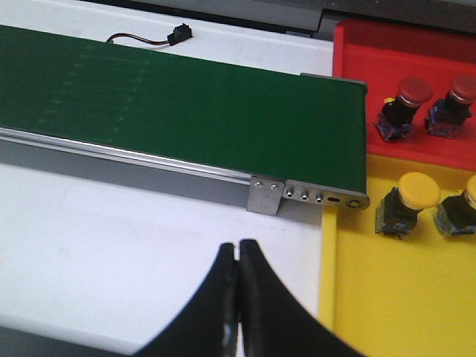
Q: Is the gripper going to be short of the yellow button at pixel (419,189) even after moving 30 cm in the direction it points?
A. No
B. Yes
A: A.
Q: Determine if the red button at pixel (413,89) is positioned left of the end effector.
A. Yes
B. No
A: B.
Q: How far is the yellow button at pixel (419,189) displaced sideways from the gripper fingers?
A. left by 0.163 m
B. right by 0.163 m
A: B.
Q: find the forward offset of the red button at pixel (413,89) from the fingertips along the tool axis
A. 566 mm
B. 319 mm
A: B.
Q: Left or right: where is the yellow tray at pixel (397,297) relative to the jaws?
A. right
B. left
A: A.
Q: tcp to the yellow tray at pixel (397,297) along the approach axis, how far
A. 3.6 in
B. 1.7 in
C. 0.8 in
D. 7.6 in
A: D.
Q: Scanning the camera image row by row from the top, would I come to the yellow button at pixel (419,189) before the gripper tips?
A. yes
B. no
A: A.
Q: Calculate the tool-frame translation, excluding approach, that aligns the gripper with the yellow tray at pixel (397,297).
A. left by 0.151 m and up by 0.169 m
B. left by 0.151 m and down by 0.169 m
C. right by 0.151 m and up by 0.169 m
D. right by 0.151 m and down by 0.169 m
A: D.
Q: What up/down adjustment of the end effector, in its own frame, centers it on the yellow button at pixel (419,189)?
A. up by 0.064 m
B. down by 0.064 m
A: B.
